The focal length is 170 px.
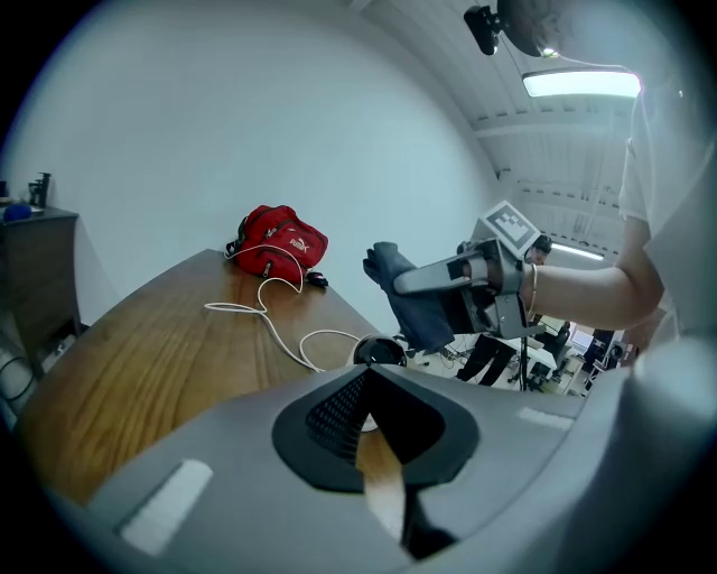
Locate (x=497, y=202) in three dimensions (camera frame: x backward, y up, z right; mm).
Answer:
(-1913, 1169, 1927)

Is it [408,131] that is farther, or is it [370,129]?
[408,131]

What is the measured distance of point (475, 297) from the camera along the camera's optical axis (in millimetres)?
195

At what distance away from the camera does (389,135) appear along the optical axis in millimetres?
919

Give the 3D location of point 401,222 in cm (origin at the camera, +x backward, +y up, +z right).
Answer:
(-119.1, 45.1, 28.1)

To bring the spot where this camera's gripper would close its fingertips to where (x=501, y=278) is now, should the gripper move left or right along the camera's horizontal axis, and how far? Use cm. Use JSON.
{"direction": "right", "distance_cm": 13.1}

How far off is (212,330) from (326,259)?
797mm

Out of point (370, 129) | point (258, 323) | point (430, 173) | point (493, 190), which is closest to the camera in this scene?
point (258, 323)

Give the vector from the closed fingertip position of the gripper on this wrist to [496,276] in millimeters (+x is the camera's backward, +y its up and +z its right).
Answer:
(-41, 61, 132)

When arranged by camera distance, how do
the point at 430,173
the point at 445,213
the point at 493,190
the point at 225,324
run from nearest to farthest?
the point at 225,324 < the point at 430,173 < the point at 445,213 < the point at 493,190

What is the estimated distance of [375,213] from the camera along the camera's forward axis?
106.1 centimetres

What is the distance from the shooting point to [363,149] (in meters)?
0.876

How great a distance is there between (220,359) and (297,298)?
0.335 m

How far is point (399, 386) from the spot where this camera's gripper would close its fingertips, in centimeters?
3.3

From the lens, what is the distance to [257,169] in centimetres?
64.9

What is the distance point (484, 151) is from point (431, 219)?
1515 millimetres

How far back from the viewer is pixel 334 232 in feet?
3.149

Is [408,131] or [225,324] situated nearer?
[225,324]

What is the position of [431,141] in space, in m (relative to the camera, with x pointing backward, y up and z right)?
(-1.110, 1.185, 0.570)

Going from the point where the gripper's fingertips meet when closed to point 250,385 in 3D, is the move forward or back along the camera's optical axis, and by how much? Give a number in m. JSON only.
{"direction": "forward", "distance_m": 0.061}

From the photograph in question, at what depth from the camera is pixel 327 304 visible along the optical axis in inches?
22.15

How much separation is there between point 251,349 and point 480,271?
33.3 centimetres

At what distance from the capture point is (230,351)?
0.205m

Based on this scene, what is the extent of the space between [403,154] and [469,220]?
45.79 inches

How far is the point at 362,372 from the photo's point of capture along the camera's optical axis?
0.099 m

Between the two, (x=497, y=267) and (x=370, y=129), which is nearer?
(x=497, y=267)

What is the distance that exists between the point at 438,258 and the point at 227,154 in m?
1.737
